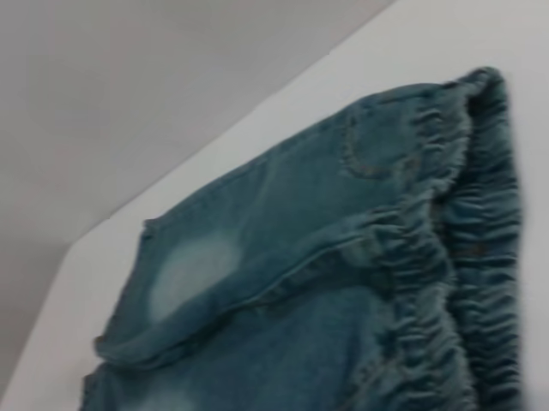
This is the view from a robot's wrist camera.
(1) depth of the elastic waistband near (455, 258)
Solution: roughly 27.6cm
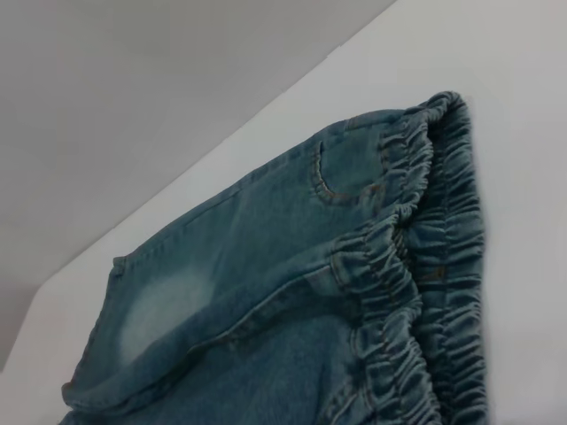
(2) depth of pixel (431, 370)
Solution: roughly 25.6cm
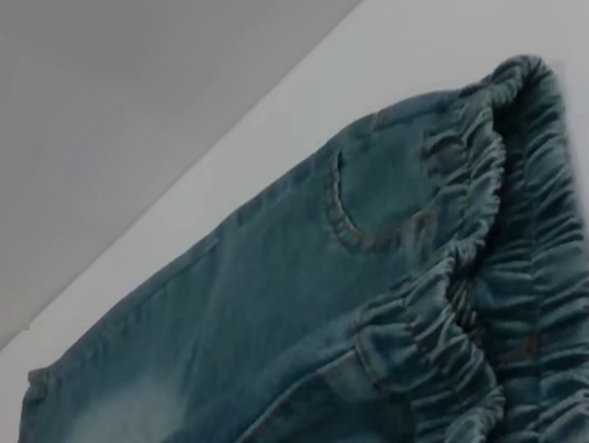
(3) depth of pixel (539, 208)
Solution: roughly 30.7cm
